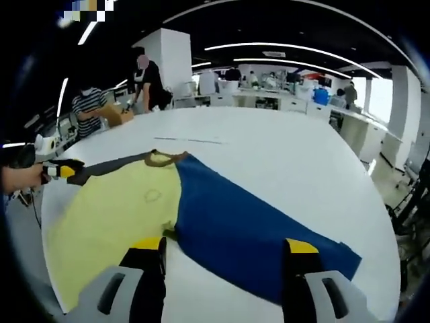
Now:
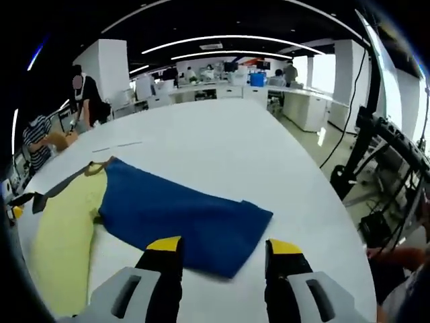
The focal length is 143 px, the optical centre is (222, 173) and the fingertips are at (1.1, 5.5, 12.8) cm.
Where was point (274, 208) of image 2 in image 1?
[359, 253]
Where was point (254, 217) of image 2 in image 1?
[349, 261]
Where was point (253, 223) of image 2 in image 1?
[344, 267]
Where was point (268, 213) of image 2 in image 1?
[358, 258]
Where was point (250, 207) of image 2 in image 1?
[346, 250]
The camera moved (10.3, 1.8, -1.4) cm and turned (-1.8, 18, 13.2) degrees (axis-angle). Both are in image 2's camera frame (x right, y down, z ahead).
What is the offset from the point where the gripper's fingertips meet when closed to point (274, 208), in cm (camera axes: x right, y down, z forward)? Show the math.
Same point in image 1: (359, 253)
Lens distortion: too large to triangulate
Depth ≈ 18.0 cm
Right of the camera ≈ 7.1 cm
Down from the camera ≈ 4.7 cm
Offset = (right, down, depth) − fingertips = (7.1, 4.7, 18.0) − (1.1, 5.5, 12.8) = (6.0, -0.8, 5.2) cm
If I closed now, would that point be between the fingertips? no
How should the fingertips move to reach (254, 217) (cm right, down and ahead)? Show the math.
Same point in image 1: (349, 261)
Lens distortion: too large to triangulate
Depth ≈ 16.4 cm
Right of the camera ≈ 4.0 cm
Down from the camera ≈ 5.3 cm
Offset = (right, down, depth) − fingertips = (4.0, 5.3, 16.4) − (1.1, 5.5, 12.8) = (2.9, -0.2, 3.6) cm
If I closed now, would that point be between the fingertips? no
